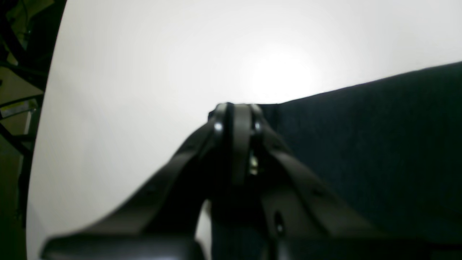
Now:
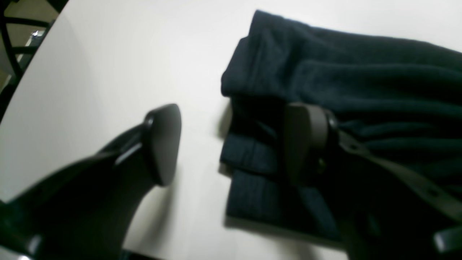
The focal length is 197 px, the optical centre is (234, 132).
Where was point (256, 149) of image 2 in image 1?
out of view
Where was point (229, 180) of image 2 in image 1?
out of view
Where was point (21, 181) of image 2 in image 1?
out of view
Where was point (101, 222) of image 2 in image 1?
on the gripper
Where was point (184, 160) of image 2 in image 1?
out of view
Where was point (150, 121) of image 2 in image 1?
moved
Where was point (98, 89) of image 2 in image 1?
out of view
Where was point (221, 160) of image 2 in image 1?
out of view
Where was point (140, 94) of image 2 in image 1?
out of view
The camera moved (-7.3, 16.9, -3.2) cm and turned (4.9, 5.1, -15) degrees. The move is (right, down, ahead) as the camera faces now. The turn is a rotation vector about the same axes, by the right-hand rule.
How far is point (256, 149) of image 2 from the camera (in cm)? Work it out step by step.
Same point in image 1: out of view, so can't triangulate
Depth: about 12.7 cm
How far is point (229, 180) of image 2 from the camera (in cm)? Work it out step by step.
Same point in image 1: out of view, so can't triangulate
Depth: about 13.1 cm
